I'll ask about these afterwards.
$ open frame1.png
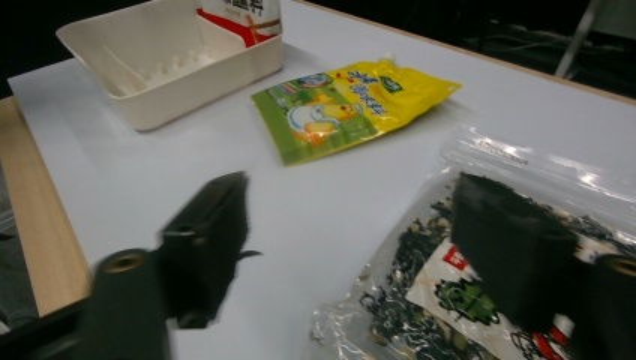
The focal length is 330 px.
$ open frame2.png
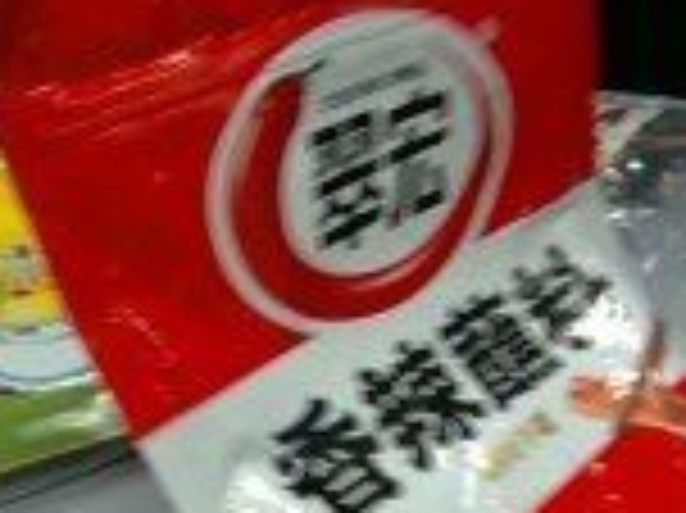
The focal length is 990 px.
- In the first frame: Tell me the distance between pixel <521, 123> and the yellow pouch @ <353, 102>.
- I get 6.9 inches.
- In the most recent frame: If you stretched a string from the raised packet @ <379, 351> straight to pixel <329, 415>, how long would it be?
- That's roughly 0.8 inches.
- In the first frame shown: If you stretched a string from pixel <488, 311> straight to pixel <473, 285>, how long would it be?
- approx 0.6 inches
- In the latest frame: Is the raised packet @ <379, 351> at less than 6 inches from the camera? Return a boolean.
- False
